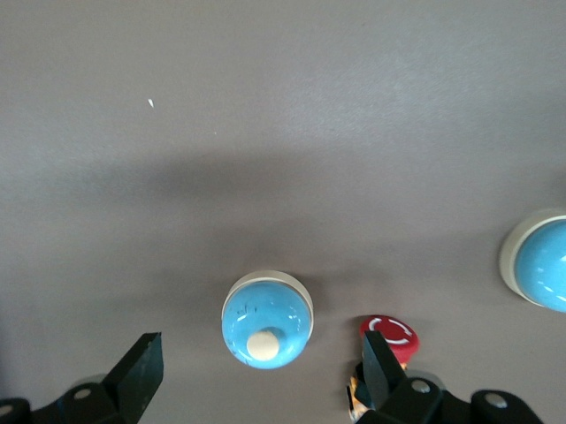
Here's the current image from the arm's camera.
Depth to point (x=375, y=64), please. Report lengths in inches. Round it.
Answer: 8 in, roughly.
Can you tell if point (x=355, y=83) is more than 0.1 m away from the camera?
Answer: Yep.
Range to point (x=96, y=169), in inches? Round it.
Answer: That's 9 in.
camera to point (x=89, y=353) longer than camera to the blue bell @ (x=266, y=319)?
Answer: Yep.
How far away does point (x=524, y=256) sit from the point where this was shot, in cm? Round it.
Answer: Somewhere near 21 cm.
